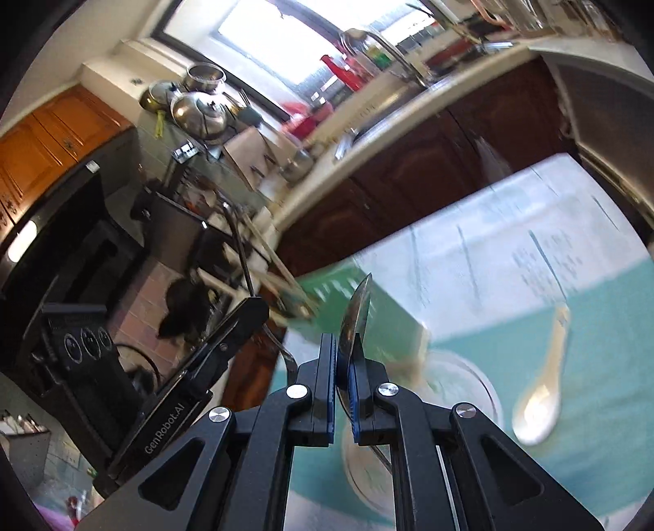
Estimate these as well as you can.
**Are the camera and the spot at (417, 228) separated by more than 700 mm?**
nope

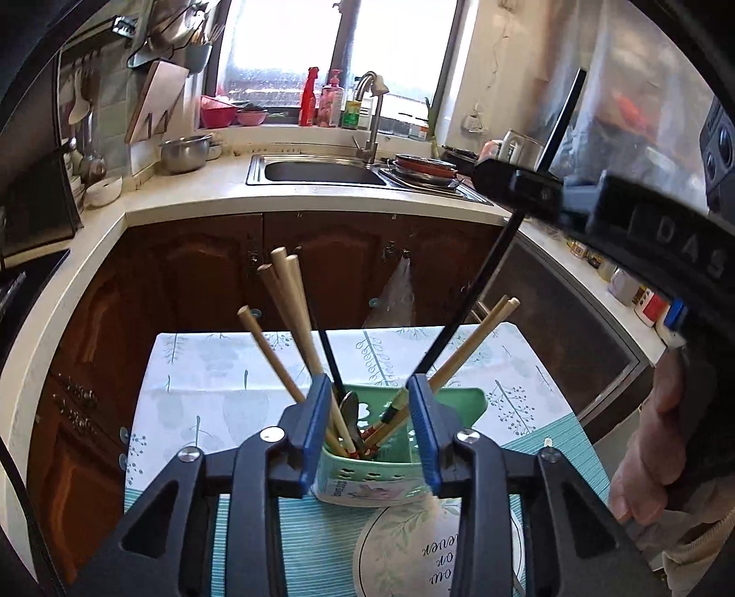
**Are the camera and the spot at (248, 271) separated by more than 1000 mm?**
nope

